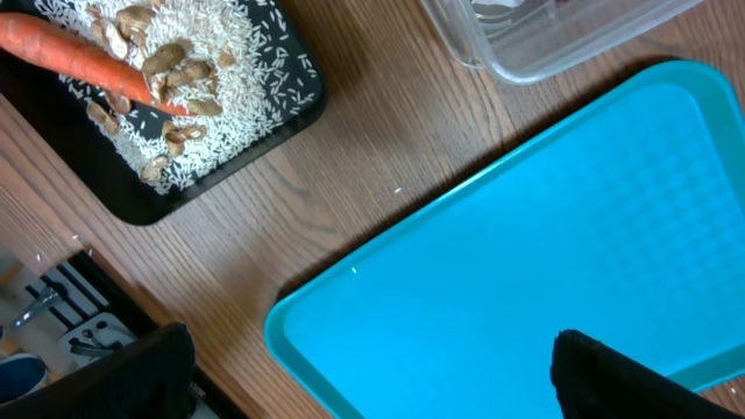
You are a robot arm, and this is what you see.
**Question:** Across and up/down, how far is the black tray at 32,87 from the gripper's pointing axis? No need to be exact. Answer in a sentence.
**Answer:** The alignment correction needed for the black tray at 32,87 in the gripper's frame is 25 cm left and 3 cm up.

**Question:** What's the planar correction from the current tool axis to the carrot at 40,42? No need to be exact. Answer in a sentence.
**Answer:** Lining the jaws up with the carrot at 40,42 requires a translation of 22 cm left and 6 cm up.

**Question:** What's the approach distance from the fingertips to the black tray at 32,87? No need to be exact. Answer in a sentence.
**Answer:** Moving straight along its axis, the tool tip reaches the level of the black tray at 32,87 after 21 cm.

